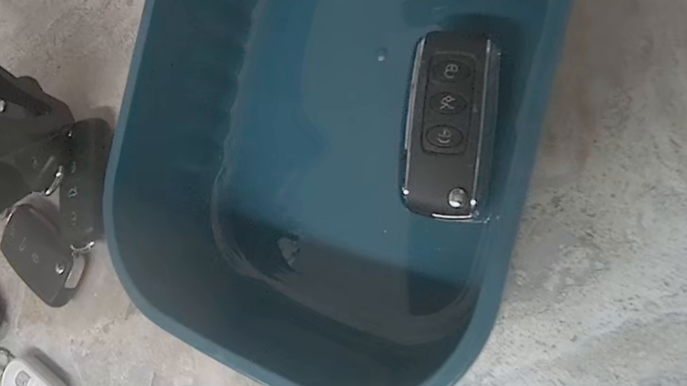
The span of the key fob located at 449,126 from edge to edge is 1.3 in.
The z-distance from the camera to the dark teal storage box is 11.8 in.
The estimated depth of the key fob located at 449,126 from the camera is 9.5 in.
